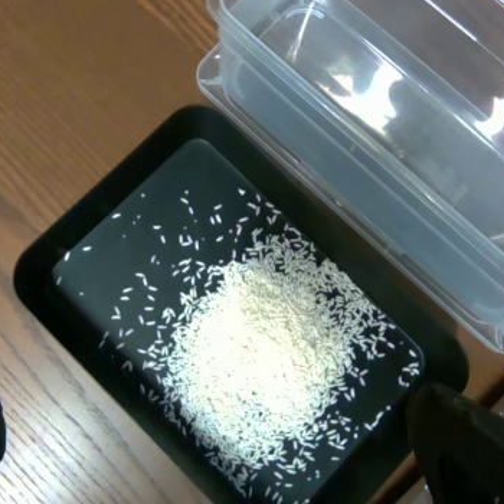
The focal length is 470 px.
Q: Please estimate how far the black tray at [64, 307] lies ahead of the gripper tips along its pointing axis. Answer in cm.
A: 21 cm.
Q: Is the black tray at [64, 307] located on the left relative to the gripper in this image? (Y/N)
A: Y.
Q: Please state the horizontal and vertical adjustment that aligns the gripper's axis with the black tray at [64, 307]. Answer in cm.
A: Left by 10 cm; down by 12 cm.
